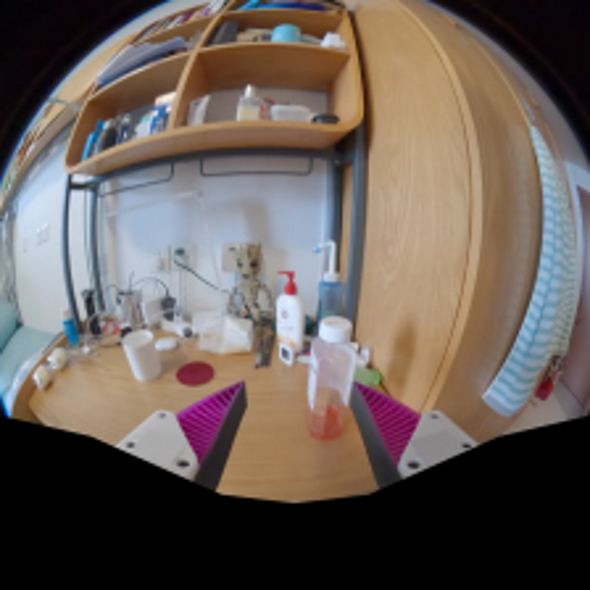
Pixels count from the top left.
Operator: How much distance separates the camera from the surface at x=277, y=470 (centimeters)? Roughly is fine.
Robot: 25 cm
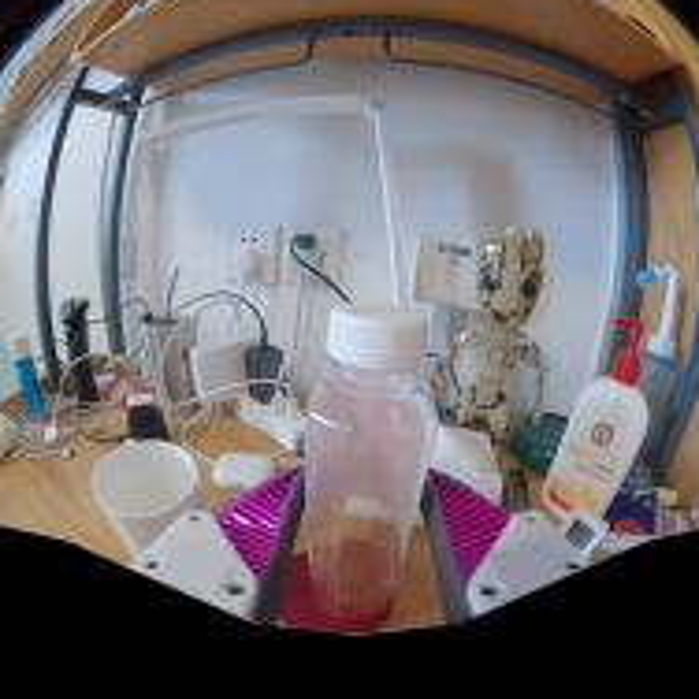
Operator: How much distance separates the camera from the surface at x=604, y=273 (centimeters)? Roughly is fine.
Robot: 36 cm
